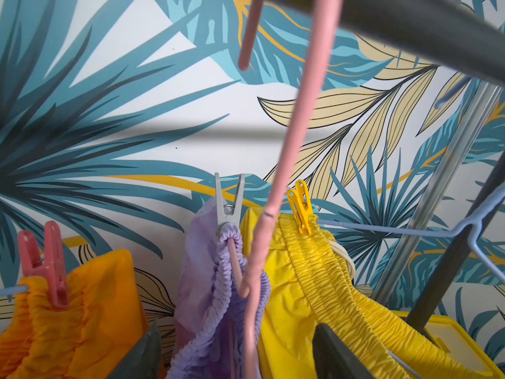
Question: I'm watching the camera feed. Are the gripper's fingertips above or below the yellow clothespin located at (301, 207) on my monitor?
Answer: Below.

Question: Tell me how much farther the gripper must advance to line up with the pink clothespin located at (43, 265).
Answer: 0.046m.

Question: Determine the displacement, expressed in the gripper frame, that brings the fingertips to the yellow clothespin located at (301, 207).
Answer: Right: 0.069m, then down: 0.027m, then forward: 0.157m.

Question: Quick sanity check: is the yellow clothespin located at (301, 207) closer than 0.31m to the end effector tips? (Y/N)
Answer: Y.

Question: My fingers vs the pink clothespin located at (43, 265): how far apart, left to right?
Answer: Left: 0.118m.

